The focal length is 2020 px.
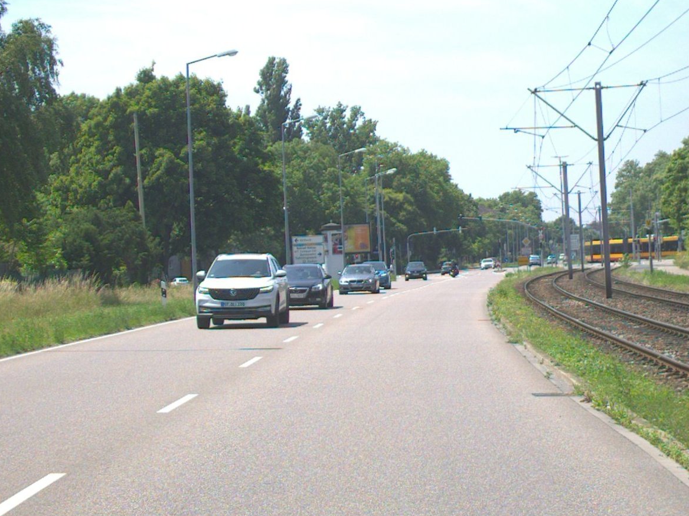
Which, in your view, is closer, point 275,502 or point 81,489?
point 275,502

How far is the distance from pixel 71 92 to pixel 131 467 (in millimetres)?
59320

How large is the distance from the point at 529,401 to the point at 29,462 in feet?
24.0

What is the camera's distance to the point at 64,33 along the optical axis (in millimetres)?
73826

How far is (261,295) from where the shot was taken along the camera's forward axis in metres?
48.1

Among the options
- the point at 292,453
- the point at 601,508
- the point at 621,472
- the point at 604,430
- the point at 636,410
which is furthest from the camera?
the point at 636,410

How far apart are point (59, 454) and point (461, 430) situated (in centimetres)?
379

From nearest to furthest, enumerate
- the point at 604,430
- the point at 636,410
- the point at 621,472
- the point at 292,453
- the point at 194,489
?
the point at 194,489 → the point at 621,472 → the point at 292,453 → the point at 604,430 → the point at 636,410

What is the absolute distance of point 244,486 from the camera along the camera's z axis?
13.2 m

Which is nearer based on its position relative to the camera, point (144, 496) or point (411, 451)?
point (144, 496)

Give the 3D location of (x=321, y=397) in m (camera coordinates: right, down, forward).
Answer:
(-0.25, 1.49, 21.81)

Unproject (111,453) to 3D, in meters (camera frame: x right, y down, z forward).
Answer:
(-1.79, 1.50, 15.63)

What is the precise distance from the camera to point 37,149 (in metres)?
70.4

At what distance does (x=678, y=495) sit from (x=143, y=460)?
14.2 ft

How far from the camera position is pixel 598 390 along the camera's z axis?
73.5 feet

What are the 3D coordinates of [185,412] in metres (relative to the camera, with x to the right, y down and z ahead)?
(-1.57, 1.51, 19.94)

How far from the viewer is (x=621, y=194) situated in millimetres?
69077

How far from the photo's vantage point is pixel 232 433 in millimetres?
17346

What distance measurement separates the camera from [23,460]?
595 inches

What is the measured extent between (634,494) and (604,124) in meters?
57.3

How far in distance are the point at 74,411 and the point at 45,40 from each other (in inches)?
2055

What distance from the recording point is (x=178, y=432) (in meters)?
17.5

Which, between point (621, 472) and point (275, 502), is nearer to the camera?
point (275, 502)
